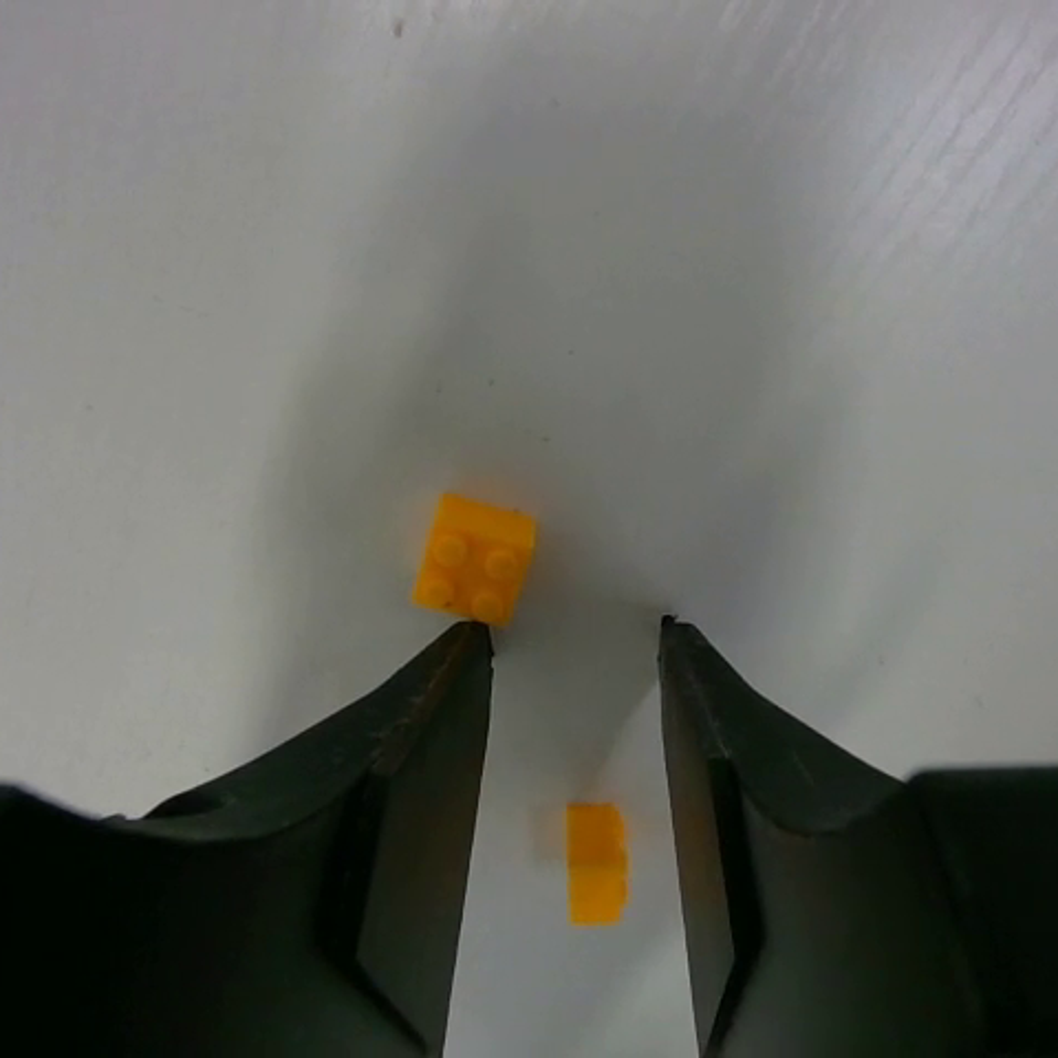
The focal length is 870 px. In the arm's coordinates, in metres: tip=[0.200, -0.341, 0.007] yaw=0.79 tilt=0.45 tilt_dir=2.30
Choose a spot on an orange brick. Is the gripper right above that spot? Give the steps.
Orange brick: at (477, 554)
Where the gripper would land: (571, 631)
Error right in the image: about -0.014 m
Error up in the image: about 0.018 m
Image right, in the arm's axes = (cos(yaw), sin(yaw)) = (cos(0.79), sin(0.79)) = (0.704, 0.710)
Image up, in the arm's axes = (-sin(yaw), cos(yaw)) = (-0.710, 0.704)
Move = error right * image right + error up * image up = -0.014 * (0.704, 0.710) + 0.018 * (-0.710, 0.704) = (-0.023, 0.003) m
Target = tip + move = (0.200, -0.341) + (-0.023, 0.003) = (0.177, -0.338) m
Length of the move = sqrt((-0.023)^2 + 0.003^2) = 0.023 m
Lined up (within 0.02 m)? 0.023 >= 0.02, so no
